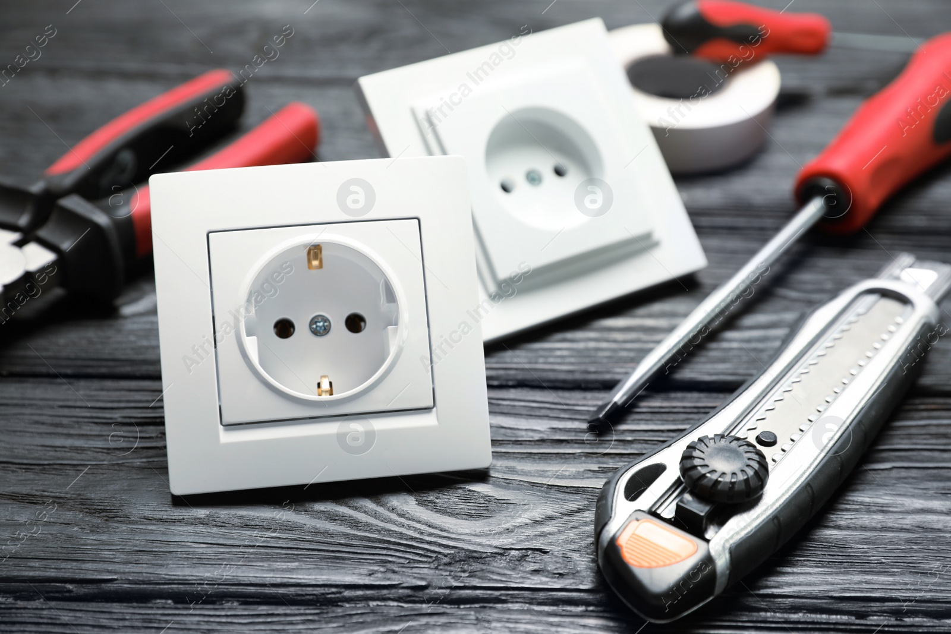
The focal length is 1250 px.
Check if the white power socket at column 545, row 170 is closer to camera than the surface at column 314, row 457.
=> No
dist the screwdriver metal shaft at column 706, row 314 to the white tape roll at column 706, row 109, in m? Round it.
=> Roughly 0.09 m
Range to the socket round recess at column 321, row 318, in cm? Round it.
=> Roughly 34 cm
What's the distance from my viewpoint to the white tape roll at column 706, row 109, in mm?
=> Roughly 419 mm
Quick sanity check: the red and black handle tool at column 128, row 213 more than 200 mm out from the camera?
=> Yes
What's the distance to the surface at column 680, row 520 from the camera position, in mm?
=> Roughly 299 mm
